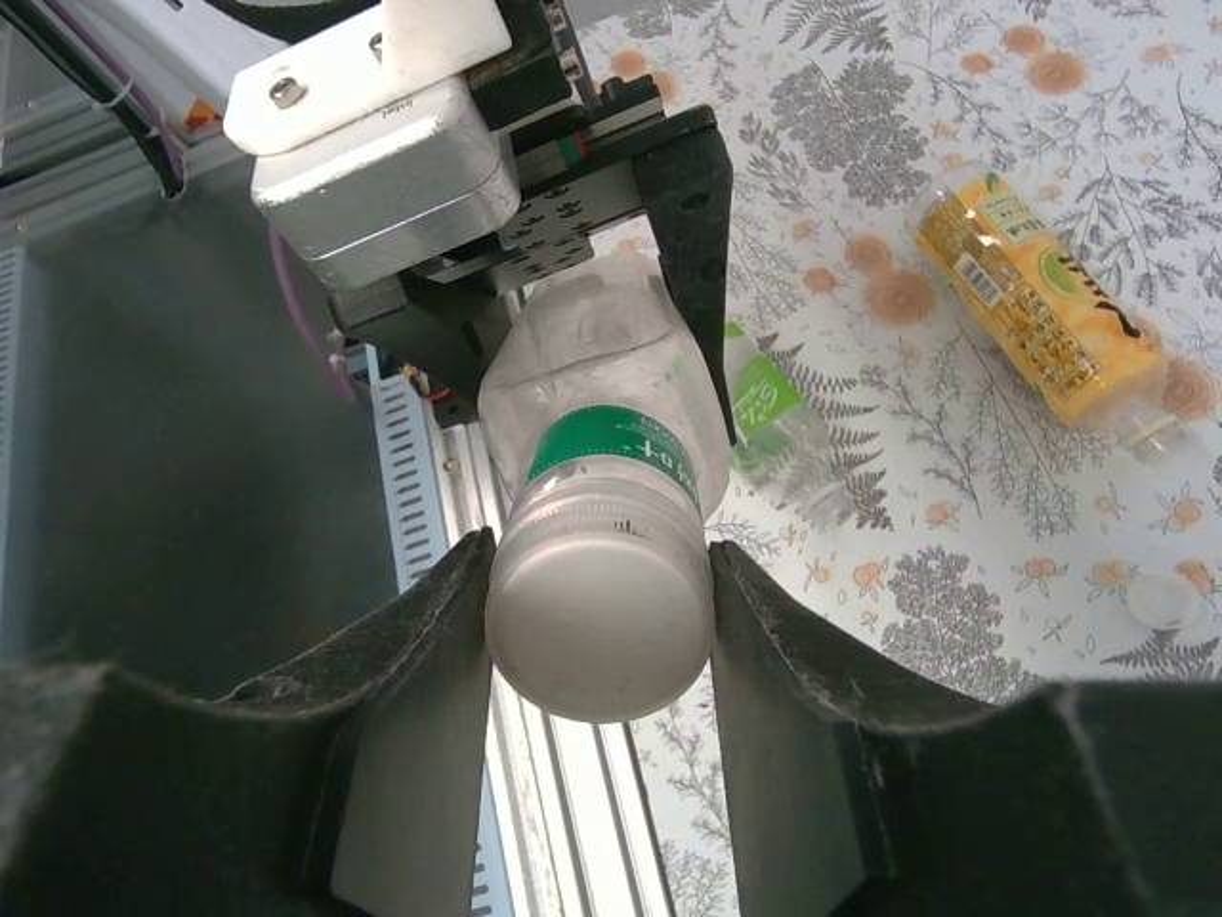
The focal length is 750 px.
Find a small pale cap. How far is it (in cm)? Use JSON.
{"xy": [1161, 600], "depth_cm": 41.6}
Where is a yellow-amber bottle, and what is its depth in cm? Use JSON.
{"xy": [1033, 300], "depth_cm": 43.3}
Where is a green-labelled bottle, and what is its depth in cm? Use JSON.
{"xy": [770, 409], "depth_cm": 44.5}
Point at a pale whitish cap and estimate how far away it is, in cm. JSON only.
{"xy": [600, 616], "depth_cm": 12.5}
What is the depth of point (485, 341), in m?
0.224
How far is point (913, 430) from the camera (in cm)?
48.0
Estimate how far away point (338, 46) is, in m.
0.131
